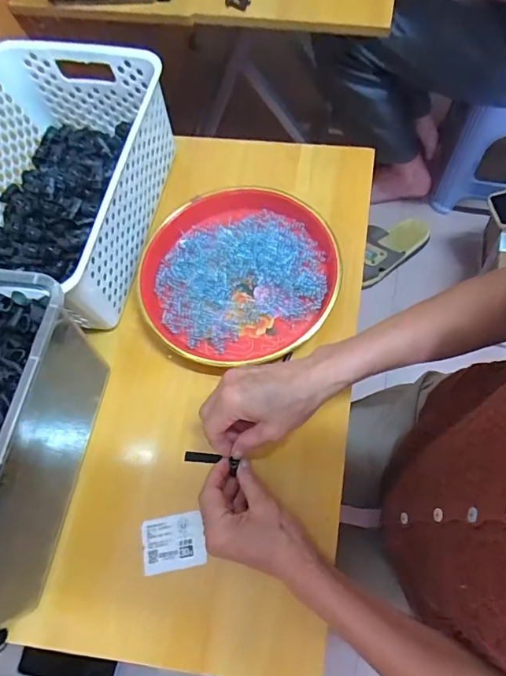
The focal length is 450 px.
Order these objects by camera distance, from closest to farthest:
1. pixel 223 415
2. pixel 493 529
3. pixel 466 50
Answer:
pixel 493 529 → pixel 223 415 → pixel 466 50

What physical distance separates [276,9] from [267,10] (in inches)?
0.59

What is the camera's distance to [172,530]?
1.429ft

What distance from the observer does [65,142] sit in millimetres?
641

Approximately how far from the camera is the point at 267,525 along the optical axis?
0.37 metres

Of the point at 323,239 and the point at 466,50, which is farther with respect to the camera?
the point at 466,50

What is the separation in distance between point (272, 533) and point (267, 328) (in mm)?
220

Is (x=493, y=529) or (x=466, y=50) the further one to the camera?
(x=466, y=50)

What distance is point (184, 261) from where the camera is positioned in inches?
21.43

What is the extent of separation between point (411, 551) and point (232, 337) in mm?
287

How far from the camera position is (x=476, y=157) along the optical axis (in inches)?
38.63

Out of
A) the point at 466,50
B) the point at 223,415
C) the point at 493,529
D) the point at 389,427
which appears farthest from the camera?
the point at 466,50

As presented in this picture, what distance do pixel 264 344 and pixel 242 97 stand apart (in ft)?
2.59

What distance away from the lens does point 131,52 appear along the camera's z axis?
545 mm

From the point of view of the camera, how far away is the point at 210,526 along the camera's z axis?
0.38 meters

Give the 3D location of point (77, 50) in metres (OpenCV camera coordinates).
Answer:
(-0.184, -0.313, 0.561)

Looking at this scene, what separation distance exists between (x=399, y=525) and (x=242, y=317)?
0.909 feet

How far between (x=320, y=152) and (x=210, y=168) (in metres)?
0.14

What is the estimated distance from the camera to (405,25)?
77.1cm

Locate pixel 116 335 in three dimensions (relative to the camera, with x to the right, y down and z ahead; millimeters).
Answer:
(-145, 3, 536)

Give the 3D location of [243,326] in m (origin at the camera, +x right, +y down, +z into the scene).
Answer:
(-0.003, -0.007, 0.507)

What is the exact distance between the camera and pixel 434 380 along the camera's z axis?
53.8 cm
